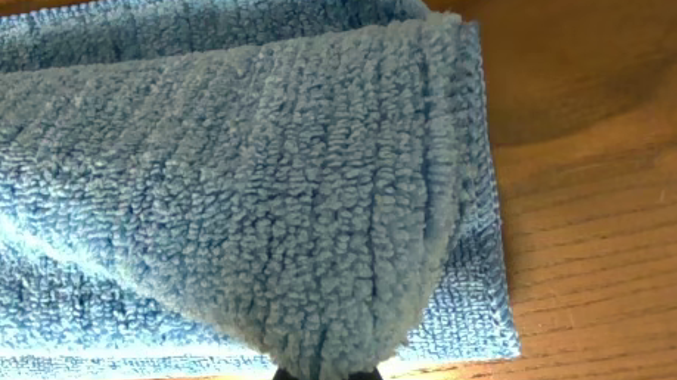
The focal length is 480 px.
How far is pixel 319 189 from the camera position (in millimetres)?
95

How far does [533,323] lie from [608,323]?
0.02m

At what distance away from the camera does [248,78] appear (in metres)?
0.11

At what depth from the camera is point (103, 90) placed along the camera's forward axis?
118mm

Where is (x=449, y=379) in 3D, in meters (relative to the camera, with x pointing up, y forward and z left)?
(-0.056, 0.141, -0.032)

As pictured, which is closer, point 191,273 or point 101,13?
point 191,273

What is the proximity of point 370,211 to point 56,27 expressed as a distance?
10.7 cm

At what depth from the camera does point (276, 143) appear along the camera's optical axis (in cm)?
10.1

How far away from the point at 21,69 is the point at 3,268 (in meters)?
0.06

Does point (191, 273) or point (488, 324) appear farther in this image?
point (488, 324)

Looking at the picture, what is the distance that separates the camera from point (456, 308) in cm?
12.7

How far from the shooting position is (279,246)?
0.09m

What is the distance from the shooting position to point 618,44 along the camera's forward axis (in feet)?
0.38

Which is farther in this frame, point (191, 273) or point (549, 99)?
point (549, 99)

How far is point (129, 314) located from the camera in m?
0.12

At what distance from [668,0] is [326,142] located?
0.09 meters

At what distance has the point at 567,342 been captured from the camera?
133 millimetres

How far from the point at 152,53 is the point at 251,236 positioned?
2.72 inches

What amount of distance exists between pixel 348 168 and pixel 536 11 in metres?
0.06

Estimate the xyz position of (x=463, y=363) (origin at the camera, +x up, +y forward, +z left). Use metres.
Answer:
(-0.050, 0.139, -0.036)

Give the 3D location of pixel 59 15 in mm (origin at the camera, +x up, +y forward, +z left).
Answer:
(49, 131, 78)
